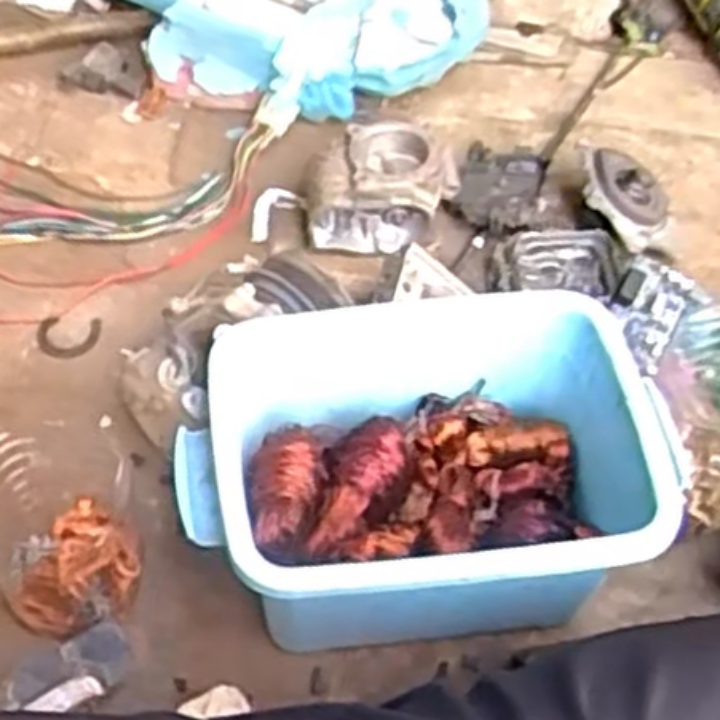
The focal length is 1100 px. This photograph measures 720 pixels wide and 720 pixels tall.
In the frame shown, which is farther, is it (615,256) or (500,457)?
(615,256)

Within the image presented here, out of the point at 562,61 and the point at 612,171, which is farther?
the point at 562,61

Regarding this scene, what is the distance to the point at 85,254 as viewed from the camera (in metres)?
0.970

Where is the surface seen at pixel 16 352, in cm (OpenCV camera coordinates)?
(-28.8, -0.7, 90.2)

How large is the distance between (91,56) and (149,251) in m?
0.255

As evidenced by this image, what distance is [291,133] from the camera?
3.439 feet

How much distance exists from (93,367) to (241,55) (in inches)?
13.23

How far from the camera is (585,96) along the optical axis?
1.069m

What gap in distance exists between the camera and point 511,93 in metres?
1.088

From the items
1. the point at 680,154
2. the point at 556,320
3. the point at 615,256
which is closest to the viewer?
the point at 556,320

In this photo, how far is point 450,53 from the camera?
39.85 inches

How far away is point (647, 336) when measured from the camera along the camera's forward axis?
88.1cm

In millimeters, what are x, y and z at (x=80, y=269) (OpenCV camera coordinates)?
(-247, -81, 958)

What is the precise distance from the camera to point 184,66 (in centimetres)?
104.4

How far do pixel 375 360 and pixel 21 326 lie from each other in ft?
1.131

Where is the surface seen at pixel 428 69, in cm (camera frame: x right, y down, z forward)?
(6.1, -26.5, 102.8)

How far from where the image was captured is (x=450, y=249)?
0.960 meters

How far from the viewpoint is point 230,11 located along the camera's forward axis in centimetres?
101.9

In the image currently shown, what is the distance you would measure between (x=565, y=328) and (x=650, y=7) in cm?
55.0

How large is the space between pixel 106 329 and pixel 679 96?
0.571 metres

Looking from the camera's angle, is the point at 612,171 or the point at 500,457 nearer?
the point at 500,457

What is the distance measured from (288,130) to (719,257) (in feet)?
1.313

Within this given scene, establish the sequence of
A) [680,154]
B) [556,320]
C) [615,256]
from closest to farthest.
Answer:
[556,320] → [615,256] → [680,154]
